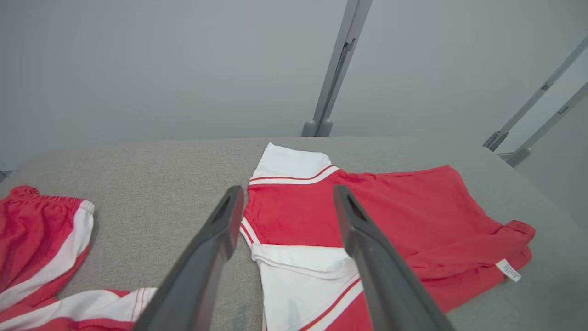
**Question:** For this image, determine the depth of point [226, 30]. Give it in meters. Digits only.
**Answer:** 0.501

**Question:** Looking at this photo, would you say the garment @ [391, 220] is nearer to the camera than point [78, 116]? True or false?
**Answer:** true

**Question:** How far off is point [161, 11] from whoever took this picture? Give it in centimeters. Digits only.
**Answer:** 44.2

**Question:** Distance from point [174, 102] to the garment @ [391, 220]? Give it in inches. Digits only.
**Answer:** 23.0

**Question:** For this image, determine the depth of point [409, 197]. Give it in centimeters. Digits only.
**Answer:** 37.2

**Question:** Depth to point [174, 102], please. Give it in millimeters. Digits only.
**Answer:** 583

